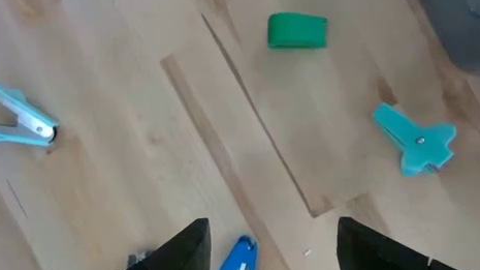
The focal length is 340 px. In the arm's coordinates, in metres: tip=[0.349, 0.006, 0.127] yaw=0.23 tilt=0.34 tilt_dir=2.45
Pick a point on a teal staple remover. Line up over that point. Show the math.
Teal staple remover: at (421, 143)
Where the gripper would land: (304, 190)
Error right in the picture ≈ 0.068 m
Error up in the picture ≈ 0.033 m
Picture right, in the arm's axes = (cos(yaw), sin(yaw)) = (cos(0.23), sin(0.23)) = (0.974, 0.228)
Picture up, in the arm's axes = (-sin(yaw), cos(yaw)) = (-0.228, 0.974)
Move = error right · picture right + error up · picture up = 0.068 · (0.974, 0.228) + 0.033 · (-0.228, 0.974) = (0.059, 0.048) m
Target = tip + move = (0.349, 0.006) + (0.059, 0.048) = (0.408, 0.054) m
Distance to move = √(0.059² + 0.048²) = 0.076 m
Lined up to begin with (within 0.02 m)? 0.076 ≥ 0.02, so no
